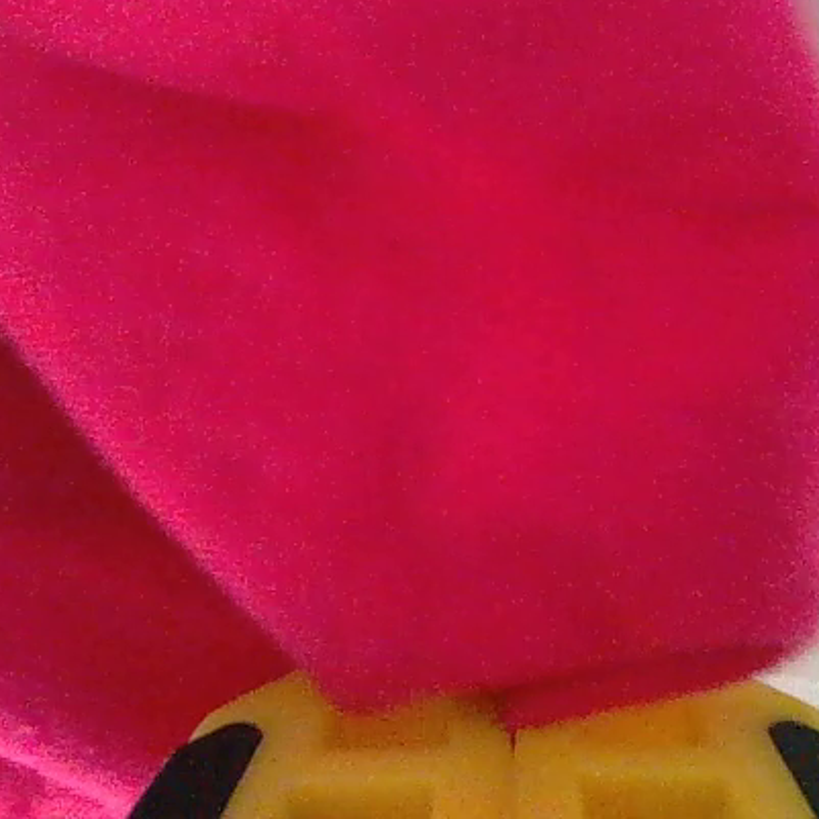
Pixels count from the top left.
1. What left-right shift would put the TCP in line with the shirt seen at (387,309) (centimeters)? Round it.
For the fingers to line up with the shirt seen at (387,309), the hand should shift 1 centimeter to the left.
